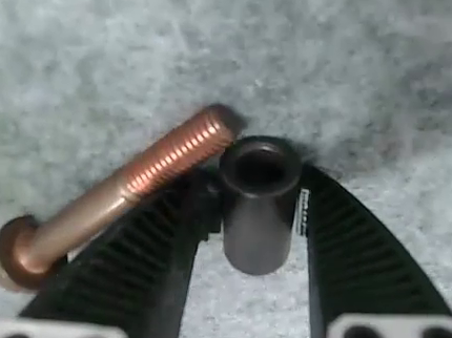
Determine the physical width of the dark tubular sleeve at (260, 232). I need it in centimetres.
1.5 cm or so.
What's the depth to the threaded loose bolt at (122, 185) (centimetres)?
About 11.0 cm from the camera.
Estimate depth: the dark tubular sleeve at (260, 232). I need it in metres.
It's about 0.105 m away.
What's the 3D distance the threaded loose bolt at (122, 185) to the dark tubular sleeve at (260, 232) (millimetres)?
34 mm
